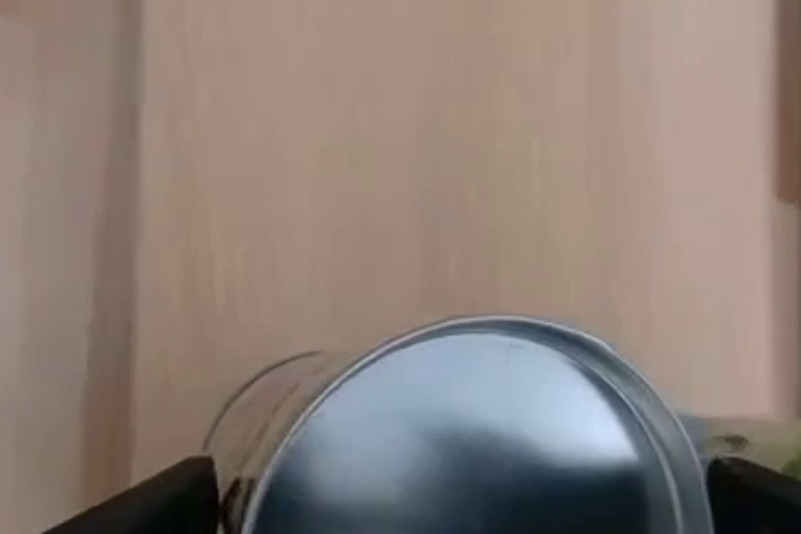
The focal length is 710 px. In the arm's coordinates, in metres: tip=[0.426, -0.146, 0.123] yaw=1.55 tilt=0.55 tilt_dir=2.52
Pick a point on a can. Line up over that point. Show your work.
Can: pixel (466, 517)
Where the gripper would land: (475, 482)
Offset right in the picture ≈ -0.006 m
Offset up in the picture ≈ -0.004 m
Picture right, in the arm's axes = (cos(yaw), sin(yaw)) = (cos(1.55), sin(1.55)) = (0.021, 1.000)
Picture up, in the arm's axes = (-sin(yaw), cos(yaw)) = (-1.000, 0.021)
Move = offset right · picture right + offset up · picture up = -0.006 · (0.021, 1.000) + (-0.004) · (-1.000, 0.021) = (0.004, -0.006) m
New position = tip + move = (0.426, -0.146) + (0.004, -0.006) = (0.430, -0.152) m
Length of the move = √(0.004² + (-0.006)²) = 0.007 m
Lined up before moving (within 0.02 m)? 0.007 < 0.02, so yes
